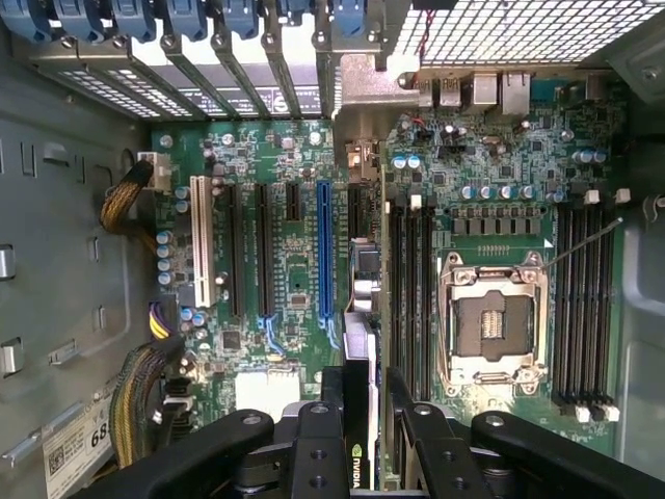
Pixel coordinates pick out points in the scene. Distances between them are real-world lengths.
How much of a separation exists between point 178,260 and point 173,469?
209mm

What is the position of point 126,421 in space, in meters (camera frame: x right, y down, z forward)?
(-0.105, 0.085, 0.207)

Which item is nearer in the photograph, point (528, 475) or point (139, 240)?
point (528, 475)

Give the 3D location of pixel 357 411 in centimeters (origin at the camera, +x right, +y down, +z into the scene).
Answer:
(0.9, 5.7, 14.7)

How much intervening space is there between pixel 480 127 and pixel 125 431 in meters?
0.277

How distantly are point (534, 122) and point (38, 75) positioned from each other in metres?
0.280

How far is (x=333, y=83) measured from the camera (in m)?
0.204

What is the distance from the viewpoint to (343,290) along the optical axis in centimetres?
28.1

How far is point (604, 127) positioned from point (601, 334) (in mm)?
141

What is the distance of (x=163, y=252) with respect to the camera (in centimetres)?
27.0

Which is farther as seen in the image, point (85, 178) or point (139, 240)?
point (139, 240)

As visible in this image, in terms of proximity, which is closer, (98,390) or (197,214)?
(98,390)

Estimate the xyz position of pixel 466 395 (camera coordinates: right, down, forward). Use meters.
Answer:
(0.094, 0.100, 0.289)

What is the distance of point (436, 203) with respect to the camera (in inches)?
10.15

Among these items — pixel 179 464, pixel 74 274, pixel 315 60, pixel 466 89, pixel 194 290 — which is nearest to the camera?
pixel 179 464

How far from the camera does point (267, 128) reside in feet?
0.894

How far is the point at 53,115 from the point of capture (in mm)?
189

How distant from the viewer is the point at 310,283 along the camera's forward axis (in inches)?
11.07

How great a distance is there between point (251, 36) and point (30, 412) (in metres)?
0.182

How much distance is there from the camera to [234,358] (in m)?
0.287

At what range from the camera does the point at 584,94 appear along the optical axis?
260 millimetres

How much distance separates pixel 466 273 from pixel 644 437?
15.8 centimetres

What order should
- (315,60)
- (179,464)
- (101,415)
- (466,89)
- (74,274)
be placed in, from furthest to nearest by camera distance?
1. (466,89)
2. (101,415)
3. (74,274)
4. (315,60)
5. (179,464)
